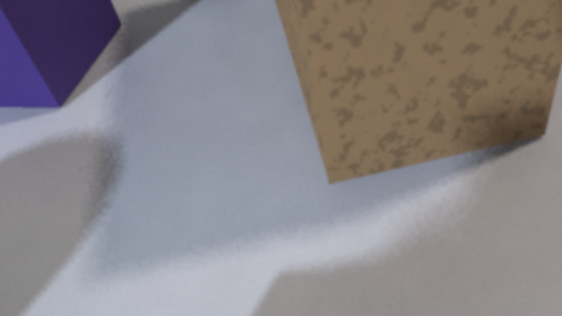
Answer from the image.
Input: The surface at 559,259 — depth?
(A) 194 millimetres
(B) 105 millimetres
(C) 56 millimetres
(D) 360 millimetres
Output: B
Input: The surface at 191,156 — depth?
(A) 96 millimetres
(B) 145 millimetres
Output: B
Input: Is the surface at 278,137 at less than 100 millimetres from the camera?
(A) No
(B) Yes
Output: A
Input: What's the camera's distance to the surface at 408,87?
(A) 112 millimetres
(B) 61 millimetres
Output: A
